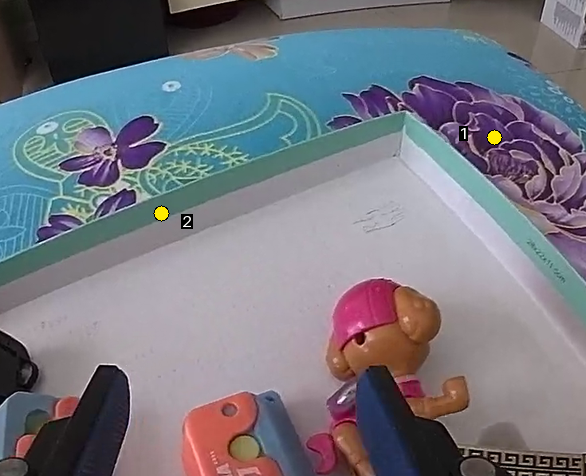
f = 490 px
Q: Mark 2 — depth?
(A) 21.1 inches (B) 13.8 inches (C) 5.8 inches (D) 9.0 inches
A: (D) 9.0 inches
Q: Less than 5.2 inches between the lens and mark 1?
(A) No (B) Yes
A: (A) No
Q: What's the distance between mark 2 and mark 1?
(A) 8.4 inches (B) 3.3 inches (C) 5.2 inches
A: (A) 8.4 inches
